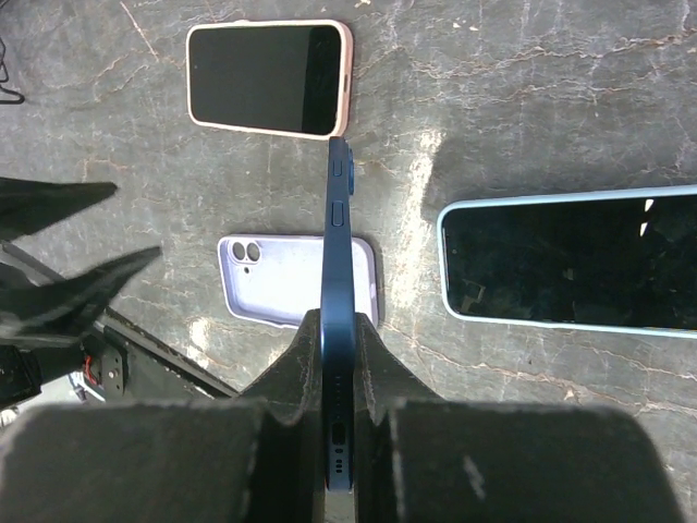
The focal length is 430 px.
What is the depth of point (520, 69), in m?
0.233
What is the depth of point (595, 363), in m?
0.248
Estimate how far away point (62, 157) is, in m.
0.499
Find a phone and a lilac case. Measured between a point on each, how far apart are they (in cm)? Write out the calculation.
Phone: at (259, 76), depth ≈ 31.1 cm
Lilac case: at (272, 289), depth ≈ 36.9 cm
Offset across the image ≈ 15.9 cm
Depth offset = 36.9 - 31.1 = 5.8 cm
Straight-line distance = √(offset across the image² + depth offset²) = √(15.9² + 5.8²) = 16.9 cm
